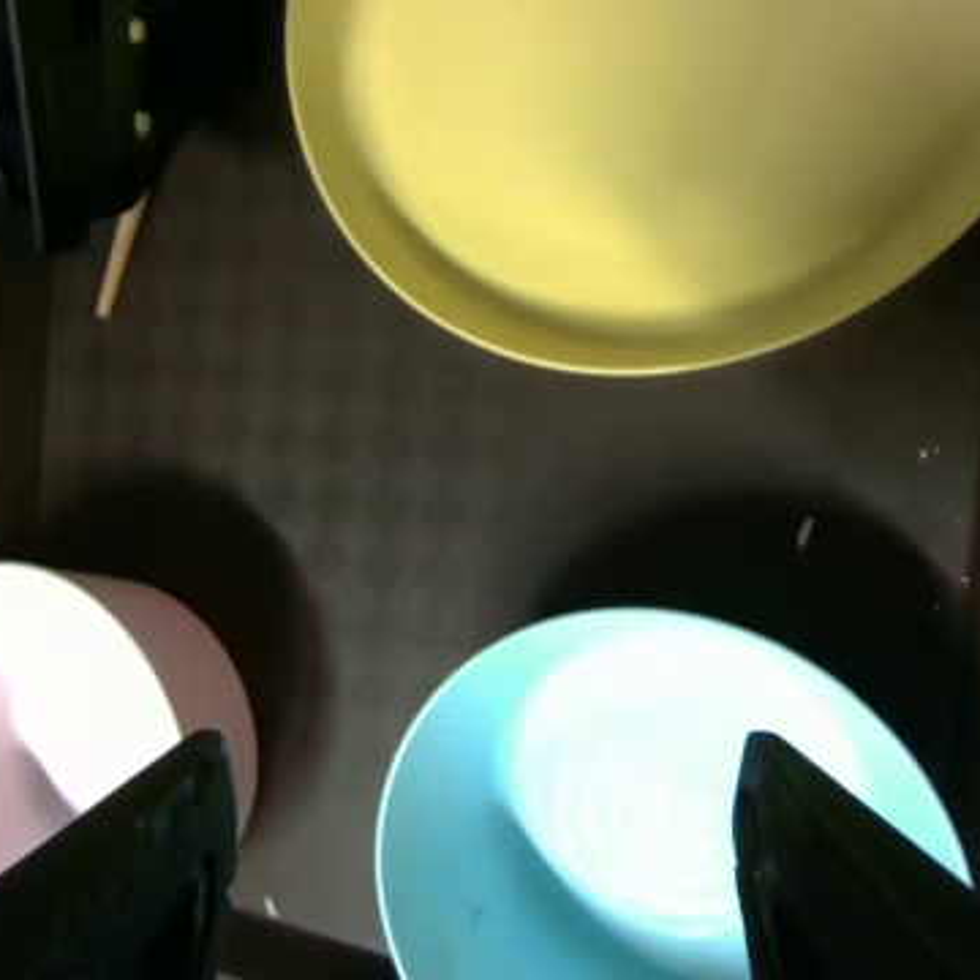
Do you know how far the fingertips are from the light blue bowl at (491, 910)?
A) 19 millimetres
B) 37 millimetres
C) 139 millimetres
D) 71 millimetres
C) 139 millimetres

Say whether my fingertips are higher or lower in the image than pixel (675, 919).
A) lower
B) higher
B) higher

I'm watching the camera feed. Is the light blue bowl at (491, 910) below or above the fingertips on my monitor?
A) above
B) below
B) below

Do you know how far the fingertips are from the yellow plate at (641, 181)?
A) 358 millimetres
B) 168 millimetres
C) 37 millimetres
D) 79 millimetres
B) 168 millimetres

